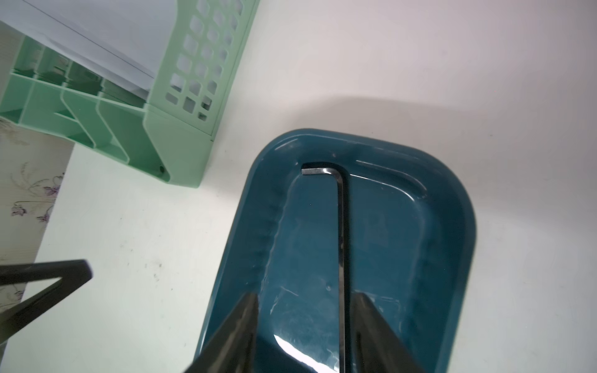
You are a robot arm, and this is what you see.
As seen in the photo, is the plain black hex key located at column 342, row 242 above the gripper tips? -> yes
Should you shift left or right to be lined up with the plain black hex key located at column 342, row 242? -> right
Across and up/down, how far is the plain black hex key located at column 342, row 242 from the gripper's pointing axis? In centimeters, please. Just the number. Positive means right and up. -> (4.1, -4.7)
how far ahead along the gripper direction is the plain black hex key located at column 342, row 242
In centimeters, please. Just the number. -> 9.6
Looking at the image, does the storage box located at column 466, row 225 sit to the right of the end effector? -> yes
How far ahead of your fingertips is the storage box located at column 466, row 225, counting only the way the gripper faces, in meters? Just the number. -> 0.042
